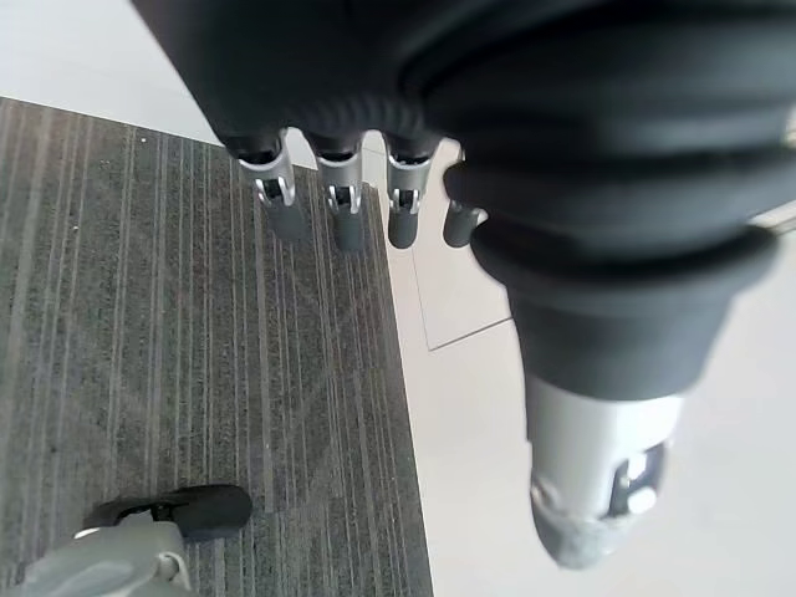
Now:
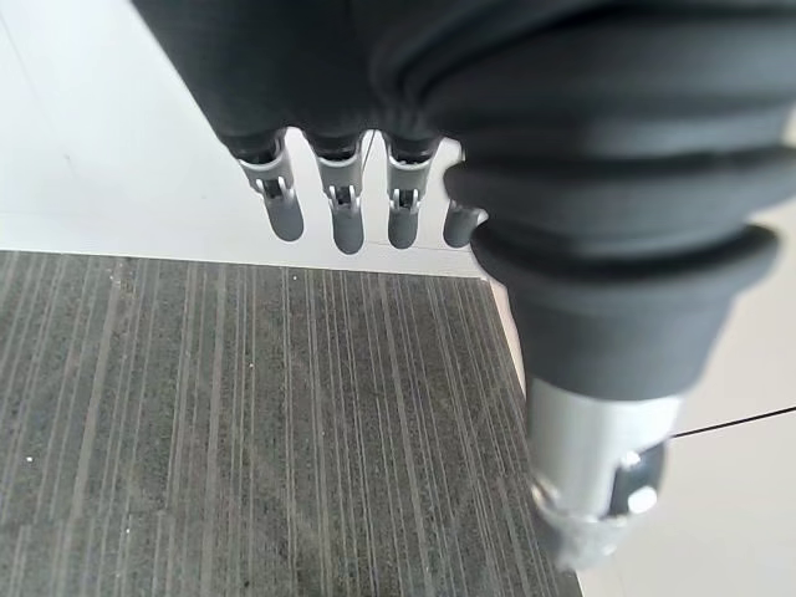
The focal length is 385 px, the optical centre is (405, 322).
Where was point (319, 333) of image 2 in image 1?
[168, 207]
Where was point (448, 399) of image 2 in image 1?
[315, 296]
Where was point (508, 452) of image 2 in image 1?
[368, 349]
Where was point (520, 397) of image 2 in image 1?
[389, 303]
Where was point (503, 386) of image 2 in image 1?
[374, 290]
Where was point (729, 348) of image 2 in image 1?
hidden
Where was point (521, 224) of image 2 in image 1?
on the gripper
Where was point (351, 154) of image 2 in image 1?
on the gripper
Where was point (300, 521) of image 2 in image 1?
[125, 394]
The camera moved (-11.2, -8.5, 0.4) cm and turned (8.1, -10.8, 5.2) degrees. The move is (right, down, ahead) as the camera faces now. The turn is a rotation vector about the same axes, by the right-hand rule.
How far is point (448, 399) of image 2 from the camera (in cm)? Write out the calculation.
In image 1: (315, 296)
Lens distortion: small
Without the rotation = (315, 296) rotated by (-8.1, 10.8, -5.2) degrees = (390, 355)
Disparity in x = 390 - 448 = -58 px
Pixels from centre = 390 - 405 = -15 px
Depth = (focal length * move right - pixels from centre * move ahead) / disparity = (385 * (-11.2) - (-15) * 0.4) / (-58) = (-4312 - (-6)) / (-58) = -4306 / (-58) = 74.2 cm
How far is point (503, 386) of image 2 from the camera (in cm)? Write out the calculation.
In image 1: (374, 290)
Lens distortion: small
Without the rotation = (374, 290) rotated by (-8.1, 10.8, -5.2) degrees = (447, 344)
Disparity in x = 447 - 503 = -56 px
Pixels from centre = 447 - 405 = 42 px
Depth = (focal length * move right - pixels from centre * move ahead) / disparity = (385 * (-11.2) - 42 * 0.4) / (-56) = (-4312 - 16.8) / (-56) = -4328.8 / (-56) = 77.3 cm
